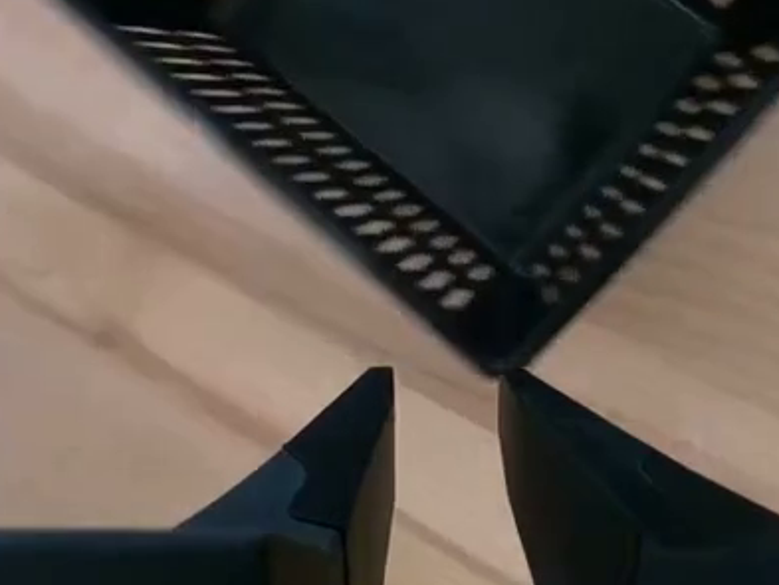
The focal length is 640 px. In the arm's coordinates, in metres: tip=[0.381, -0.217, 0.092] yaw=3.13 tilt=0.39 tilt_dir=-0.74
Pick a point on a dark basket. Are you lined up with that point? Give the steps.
Dark basket: at (484, 88)
Spot straight below the gripper: (491, 354)
Offset right in the picture ≈ -0.010 m
Offset up in the picture ≈ 0.075 m
Picture right, in the arm's axes = (cos(yaw), sin(yaw)) = (cos(3.13), sin(3.13)) = (-1.000, 0.012)
Picture up, in the arm's axes = (-sin(yaw), cos(yaw)) = (-0.012, -1.000)
Move = offset right × picture right + offset up × picture up = -0.010 × (-1.000, 0.012) + 0.075 × (-0.012, -1.000) = (0.009, -0.075) m
New position = tip + move = (0.381, -0.217) + (0.009, -0.075) = (0.390, -0.292) m
Distance to move = √(0.009² + (-0.075)²) = 0.076 m
Lined up (within 0.02 m)? 0.076 ≥ 0.02, so no
